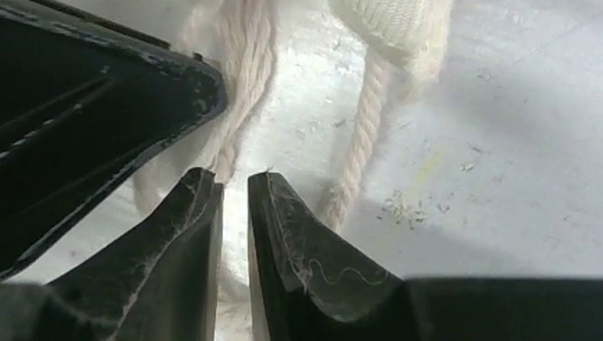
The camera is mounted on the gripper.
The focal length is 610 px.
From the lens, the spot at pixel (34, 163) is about 5 inches away.
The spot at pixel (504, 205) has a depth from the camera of 7 inches.
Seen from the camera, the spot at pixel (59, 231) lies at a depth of 5 inches.
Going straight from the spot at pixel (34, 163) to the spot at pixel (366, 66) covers 4 inches.
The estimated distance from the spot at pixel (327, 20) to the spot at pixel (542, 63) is 2 inches.
